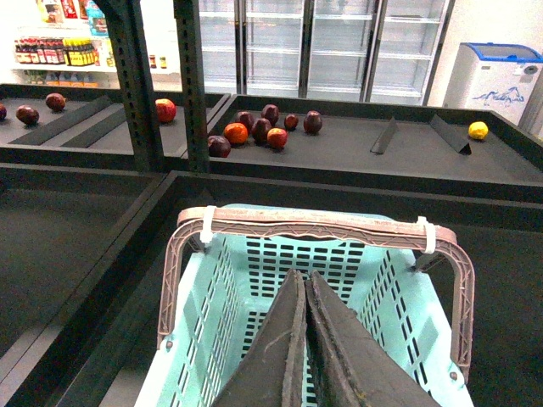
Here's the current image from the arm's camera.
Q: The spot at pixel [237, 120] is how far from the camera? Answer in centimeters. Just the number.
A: 135.9
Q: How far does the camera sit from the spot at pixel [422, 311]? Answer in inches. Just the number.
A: 14.8
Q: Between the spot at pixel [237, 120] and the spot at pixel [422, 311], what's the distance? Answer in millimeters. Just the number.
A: 1128
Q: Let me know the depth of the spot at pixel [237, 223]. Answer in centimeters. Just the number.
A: 32.0
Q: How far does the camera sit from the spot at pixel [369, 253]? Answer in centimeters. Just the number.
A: 53.2
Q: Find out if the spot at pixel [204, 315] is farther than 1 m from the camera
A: no
